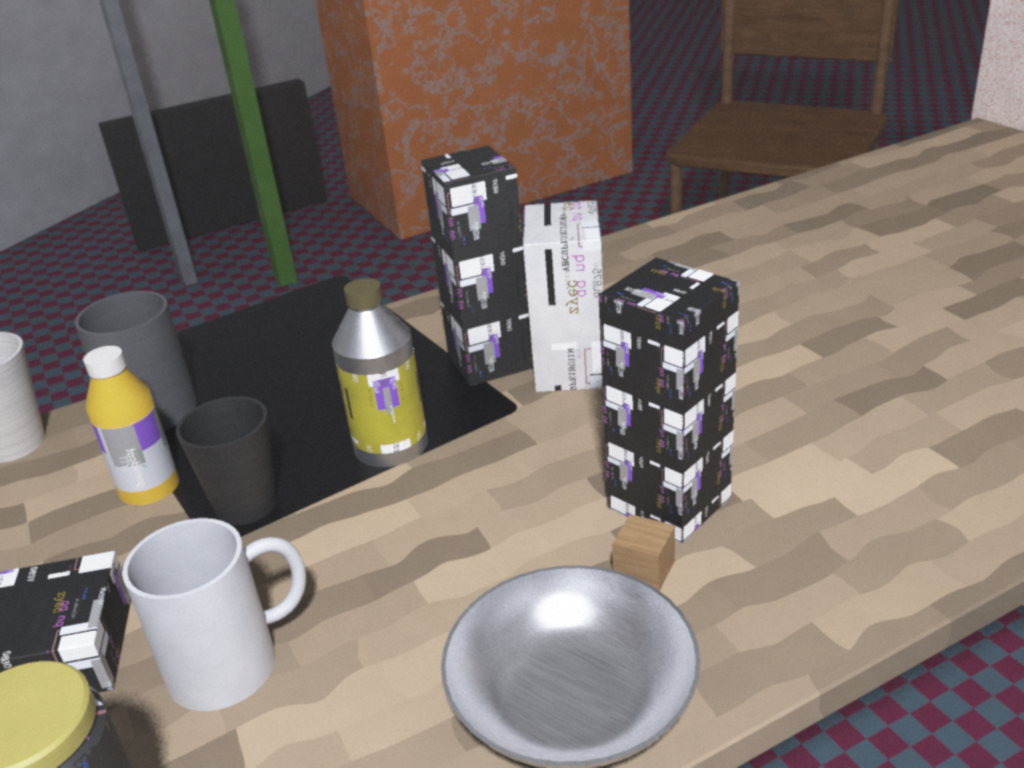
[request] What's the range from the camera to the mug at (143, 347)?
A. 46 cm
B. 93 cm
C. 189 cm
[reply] B
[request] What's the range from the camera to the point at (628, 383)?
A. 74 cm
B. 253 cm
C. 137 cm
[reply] A
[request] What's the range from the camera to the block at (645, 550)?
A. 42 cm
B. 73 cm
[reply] B
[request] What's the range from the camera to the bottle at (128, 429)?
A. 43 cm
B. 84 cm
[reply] B
